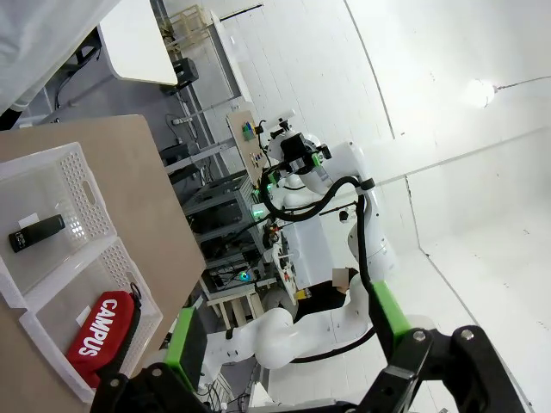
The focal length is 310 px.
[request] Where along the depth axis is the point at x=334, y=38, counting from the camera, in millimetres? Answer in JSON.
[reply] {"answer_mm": 3630}
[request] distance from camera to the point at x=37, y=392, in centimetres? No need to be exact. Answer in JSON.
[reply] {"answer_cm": 32}
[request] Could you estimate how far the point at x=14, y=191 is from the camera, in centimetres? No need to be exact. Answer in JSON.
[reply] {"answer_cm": 41}
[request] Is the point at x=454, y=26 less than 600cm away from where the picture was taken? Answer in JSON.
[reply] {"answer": true}
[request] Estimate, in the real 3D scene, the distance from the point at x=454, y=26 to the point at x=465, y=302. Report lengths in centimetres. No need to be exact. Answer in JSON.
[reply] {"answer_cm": 359}
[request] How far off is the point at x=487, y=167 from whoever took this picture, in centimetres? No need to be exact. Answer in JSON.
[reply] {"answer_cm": 384}
